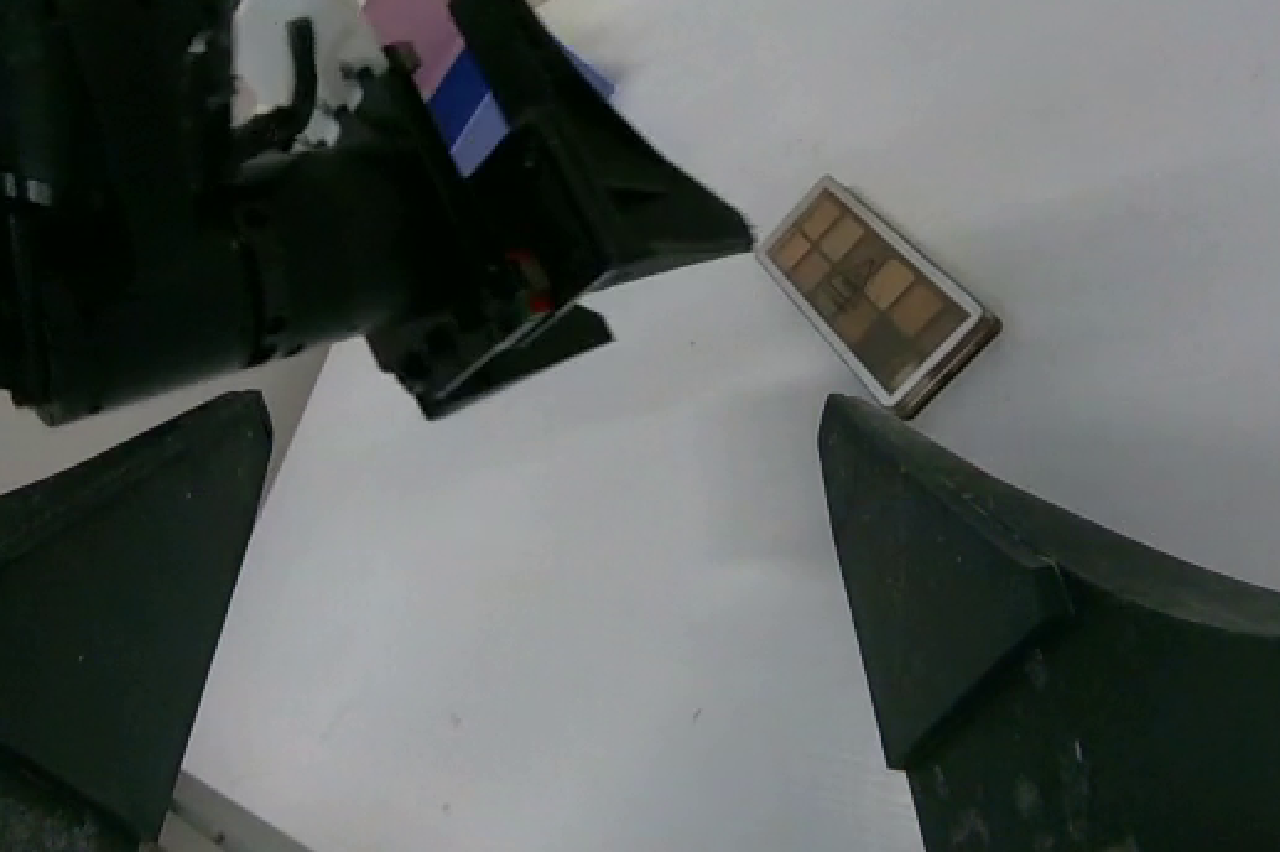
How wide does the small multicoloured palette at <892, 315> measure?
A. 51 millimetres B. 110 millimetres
A
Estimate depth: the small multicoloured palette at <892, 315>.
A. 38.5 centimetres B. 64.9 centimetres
A
